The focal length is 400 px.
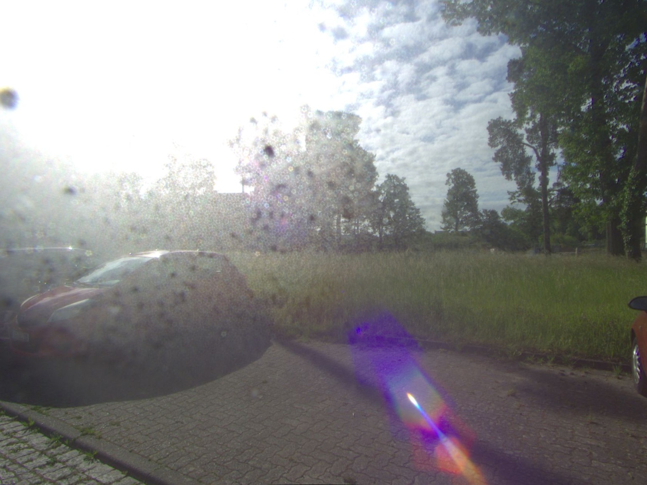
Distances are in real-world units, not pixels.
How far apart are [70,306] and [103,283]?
2.10 ft

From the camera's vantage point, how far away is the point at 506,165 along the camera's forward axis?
4282 centimetres

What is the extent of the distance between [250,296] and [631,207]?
68.3ft

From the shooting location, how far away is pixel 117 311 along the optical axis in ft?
17.8

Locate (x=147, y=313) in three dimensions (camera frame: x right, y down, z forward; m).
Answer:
(-2.63, 1.02, 5.82)

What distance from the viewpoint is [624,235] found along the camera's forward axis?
2368 cm

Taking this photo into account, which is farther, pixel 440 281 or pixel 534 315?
pixel 440 281

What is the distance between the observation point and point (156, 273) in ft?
22.9

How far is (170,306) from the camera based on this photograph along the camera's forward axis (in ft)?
20.2

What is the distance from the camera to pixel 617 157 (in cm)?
2622

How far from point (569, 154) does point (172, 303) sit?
28.3 meters

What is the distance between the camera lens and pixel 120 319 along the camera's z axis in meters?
5.49

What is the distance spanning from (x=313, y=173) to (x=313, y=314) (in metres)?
45.1

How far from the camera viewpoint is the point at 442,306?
23.1ft

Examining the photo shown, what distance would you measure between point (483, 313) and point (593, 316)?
155 cm

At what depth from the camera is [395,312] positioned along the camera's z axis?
7146 mm

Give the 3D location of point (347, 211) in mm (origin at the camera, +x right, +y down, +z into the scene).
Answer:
(3557, -4458, 59991)

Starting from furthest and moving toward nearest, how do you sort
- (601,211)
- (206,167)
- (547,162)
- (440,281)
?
1. (206,167)
2. (547,162)
3. (601,211)
4. (440,281)

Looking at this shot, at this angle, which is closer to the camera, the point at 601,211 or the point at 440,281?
the point at 440,281

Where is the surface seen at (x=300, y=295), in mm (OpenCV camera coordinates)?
(-486, 1067, 8252)

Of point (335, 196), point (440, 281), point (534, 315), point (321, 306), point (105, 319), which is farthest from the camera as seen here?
point (335, 196)

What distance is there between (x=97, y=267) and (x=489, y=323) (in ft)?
21.4

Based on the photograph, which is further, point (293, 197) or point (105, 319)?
point (293, 197)
